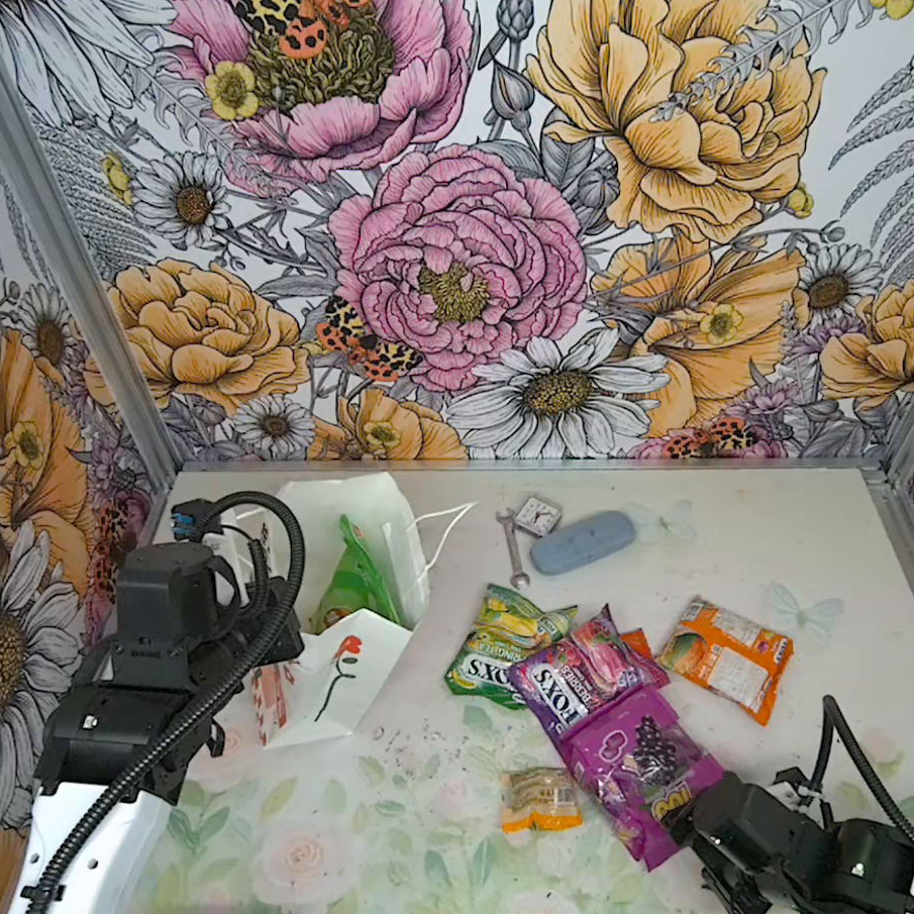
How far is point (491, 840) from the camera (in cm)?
86.0
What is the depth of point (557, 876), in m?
0.836
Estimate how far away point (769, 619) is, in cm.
104.7
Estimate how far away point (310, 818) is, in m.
0.872
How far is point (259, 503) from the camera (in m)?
0.562
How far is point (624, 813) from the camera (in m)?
0.822
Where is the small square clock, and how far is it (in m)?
(538, 517), 1.140 m
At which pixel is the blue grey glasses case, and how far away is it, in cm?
(583, 542), 110.3 cm
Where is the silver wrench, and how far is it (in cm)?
(507, 519), 115.6 cm
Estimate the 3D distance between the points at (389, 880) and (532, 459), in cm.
68.8
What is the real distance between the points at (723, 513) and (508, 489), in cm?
33.5
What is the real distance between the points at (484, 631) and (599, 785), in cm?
25.1
